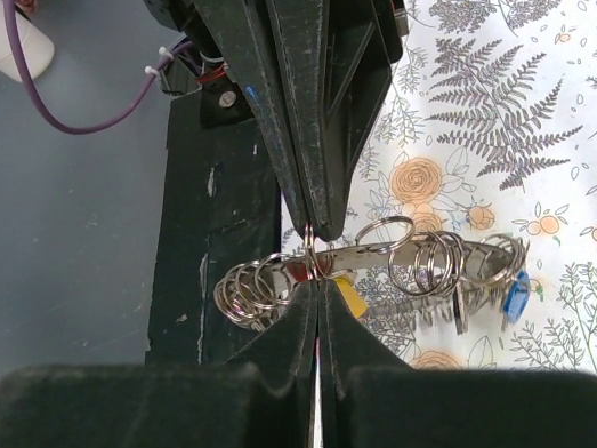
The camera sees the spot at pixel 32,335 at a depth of 17.6 in.
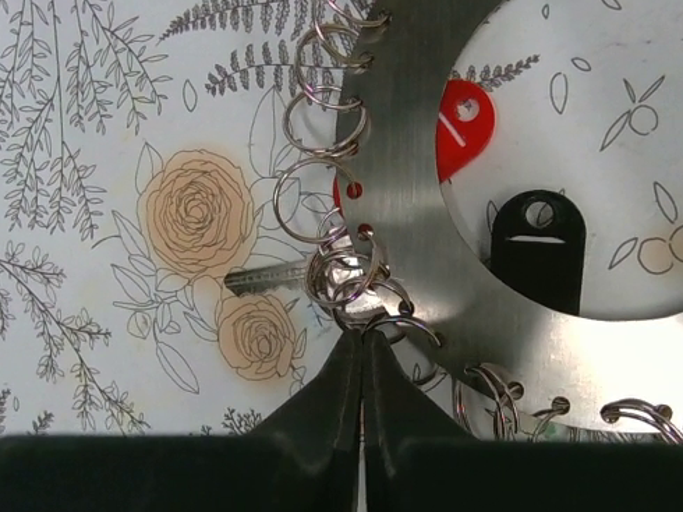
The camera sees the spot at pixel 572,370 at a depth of 5.2 in.
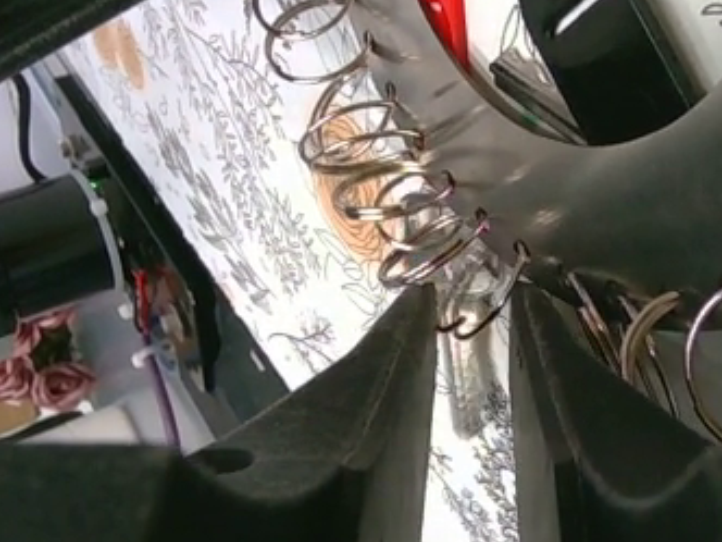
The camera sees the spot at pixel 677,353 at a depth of 4.8 in.
